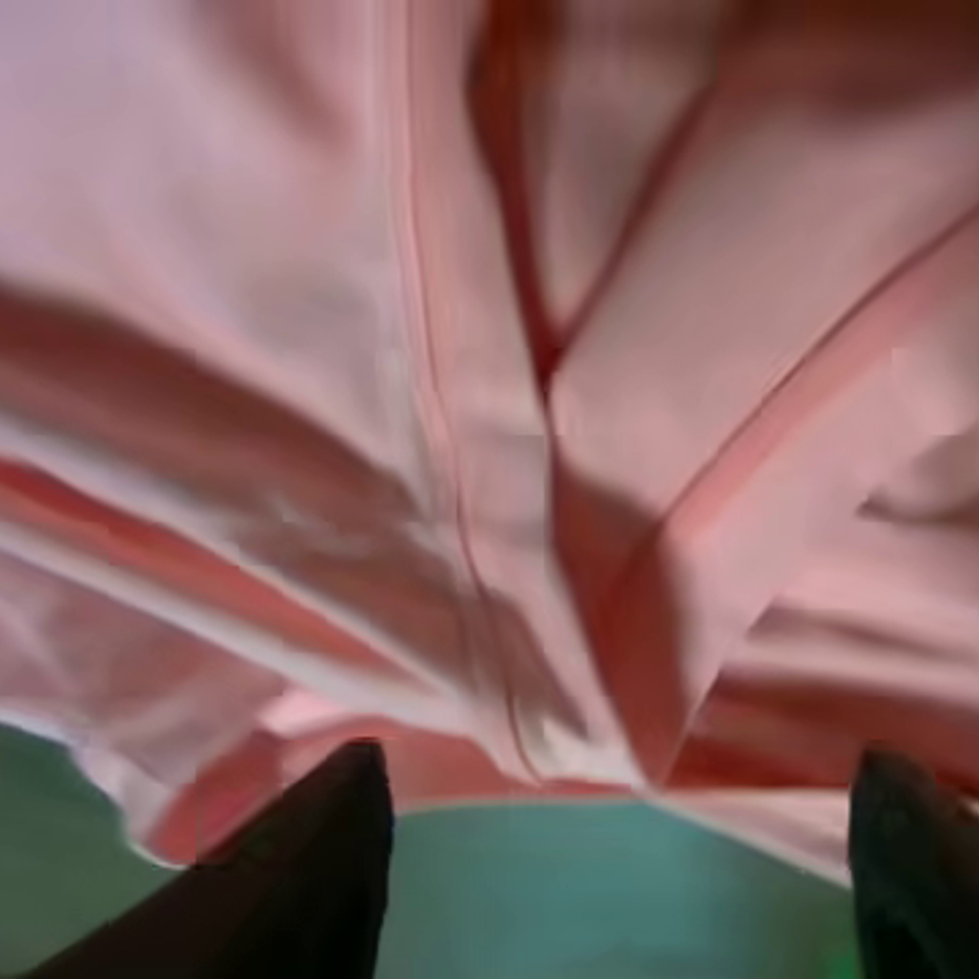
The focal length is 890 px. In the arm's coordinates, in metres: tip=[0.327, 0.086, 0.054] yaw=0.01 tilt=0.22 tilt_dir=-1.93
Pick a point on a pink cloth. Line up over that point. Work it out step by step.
Pink cloth: at (681, 395)
Going straight down, the gripper lands at: (650, 517)
Gap right in the picture ≈ 0.004 m
Gap up in the picture ≈ 0.023 m
Picture right, in the arm's axes = (cos(yaw), sin(yaw)) = (cos(0.01), sin(0.01)) = (1.000, 0.010)
Picture up, in the arm's axes = (-sin(yaw), cos(yaw)) = (-0.010, 1.000)
Move = gap right × picture right + gap up × picture up = 0.004 × (1.000, 0.010) + 0.023 × (-0.010, 1.000) = (0.004, 0.023) m
New position = tip + move = (0.327, 0.086) + (0.004, 0.023) = (0.331, 0.109) m
Distance to move = √(0.004² + 0.023²) = 0.023 m
Lined up already (within 0.02 m)? 0.023 ≥ 0.02, so no
